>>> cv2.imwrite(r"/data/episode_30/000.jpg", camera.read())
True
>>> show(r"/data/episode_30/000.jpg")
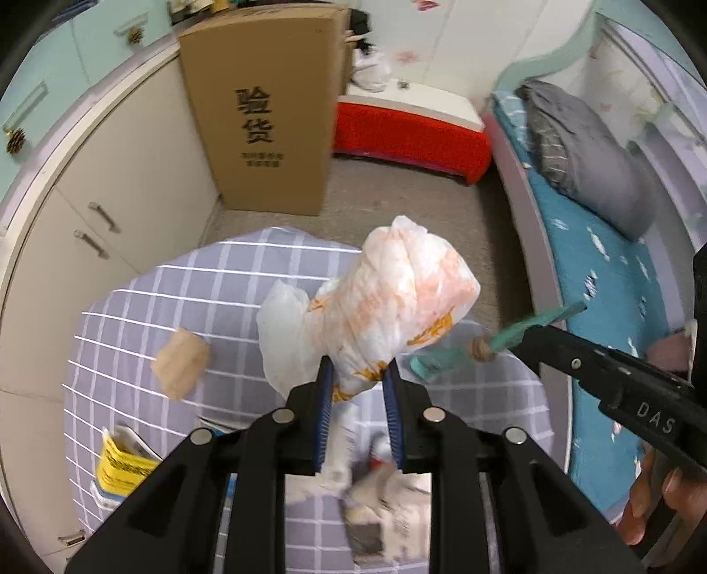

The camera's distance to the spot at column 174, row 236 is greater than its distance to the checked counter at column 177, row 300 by 51.3 centimeters.
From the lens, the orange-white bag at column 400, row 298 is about 9.1 centimeters away.
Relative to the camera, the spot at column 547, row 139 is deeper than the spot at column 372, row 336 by 65.5 centimeters.
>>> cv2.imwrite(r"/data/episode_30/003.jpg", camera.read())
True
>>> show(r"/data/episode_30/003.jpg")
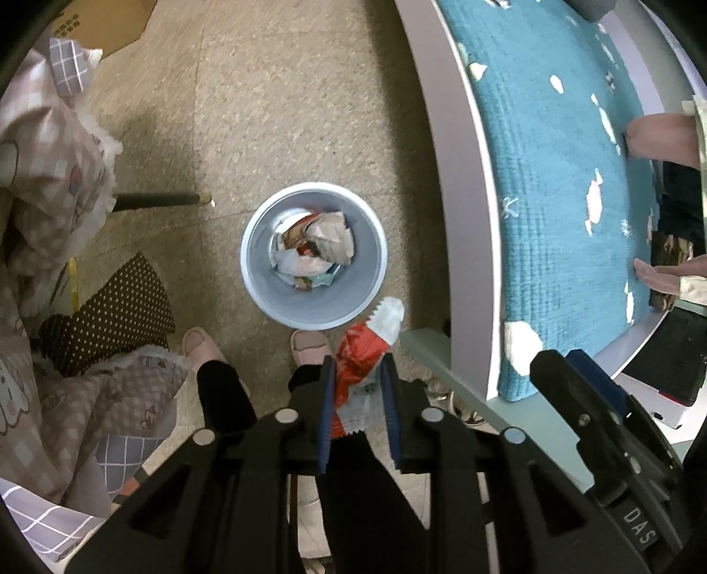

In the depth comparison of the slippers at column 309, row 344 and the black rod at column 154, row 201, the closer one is the black rod.
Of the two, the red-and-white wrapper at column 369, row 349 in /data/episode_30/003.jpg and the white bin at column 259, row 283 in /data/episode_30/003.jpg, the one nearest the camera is the red-and-white wrapper.
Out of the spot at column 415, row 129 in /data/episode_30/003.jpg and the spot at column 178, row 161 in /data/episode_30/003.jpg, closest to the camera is the spot at column 178, row 161 in /data/episode_30/003.jpg.
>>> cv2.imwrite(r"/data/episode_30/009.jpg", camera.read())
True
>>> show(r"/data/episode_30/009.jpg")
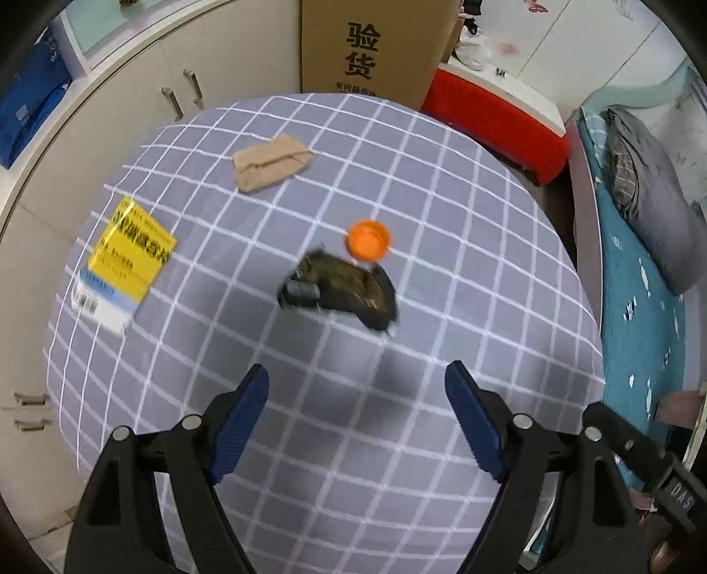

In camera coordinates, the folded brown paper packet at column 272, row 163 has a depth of 19.1 centimeters.
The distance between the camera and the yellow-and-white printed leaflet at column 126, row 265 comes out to 14.4 centimeters.
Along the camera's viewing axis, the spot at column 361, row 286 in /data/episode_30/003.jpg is 51.8 centimeters out.
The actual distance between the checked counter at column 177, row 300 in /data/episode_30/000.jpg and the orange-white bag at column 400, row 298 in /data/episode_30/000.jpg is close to 24.6 centimeters.
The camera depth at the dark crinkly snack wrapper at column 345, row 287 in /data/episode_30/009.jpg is 17.7 centimeters.
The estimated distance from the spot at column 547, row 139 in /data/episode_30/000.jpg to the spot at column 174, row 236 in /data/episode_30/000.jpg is 144.3 centimeters.
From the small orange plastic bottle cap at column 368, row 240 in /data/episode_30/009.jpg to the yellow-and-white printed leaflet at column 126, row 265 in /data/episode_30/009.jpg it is 18.1 centimeters.
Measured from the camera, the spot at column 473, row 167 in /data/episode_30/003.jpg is 35.0 centimeters away.
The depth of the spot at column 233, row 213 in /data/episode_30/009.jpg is 19.4 centimeters.
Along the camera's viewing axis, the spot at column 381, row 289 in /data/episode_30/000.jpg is 9.4 centimeters out.
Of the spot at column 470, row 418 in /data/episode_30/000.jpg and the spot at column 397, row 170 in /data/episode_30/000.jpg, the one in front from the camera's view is the spot at column 470, row 418 in /data/episode_30/000.jpg.
